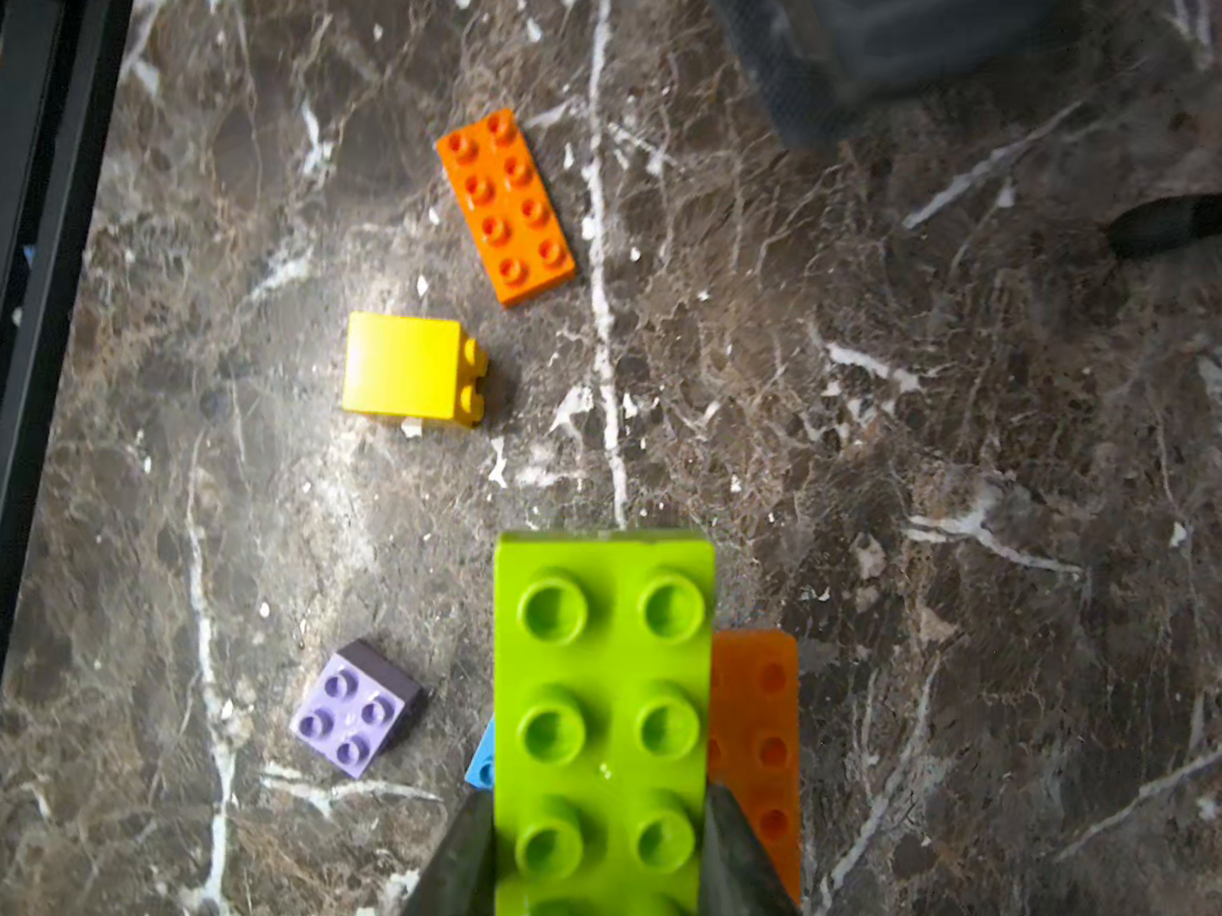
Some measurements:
Query: Is the orange brick at x=486, y=154 narrow enough to go between the gripper's fingers at their full opening of 0.06 m? Return a boolean.
Result: True
Query: In comparison to the lime brick at x=603, y=602, how is the orange brick at x=486, y=154 placed relative to the camera: closer or farther?
Result: Farther
Query: Picture-wise, is the lime brick at x=603, y=602 up or down from the orange brick at x=486, y=154?
Result: Down
